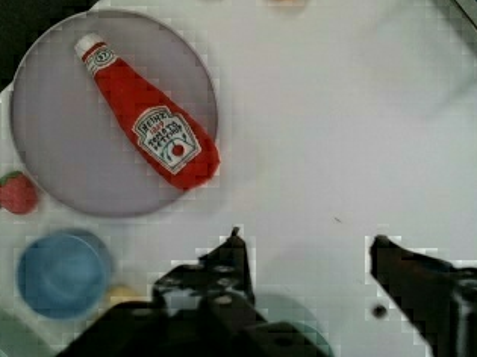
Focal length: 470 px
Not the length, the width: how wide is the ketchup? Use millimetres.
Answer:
60
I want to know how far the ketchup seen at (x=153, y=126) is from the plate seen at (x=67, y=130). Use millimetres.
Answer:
124
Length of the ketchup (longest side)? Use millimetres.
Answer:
220
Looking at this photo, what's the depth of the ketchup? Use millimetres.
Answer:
495
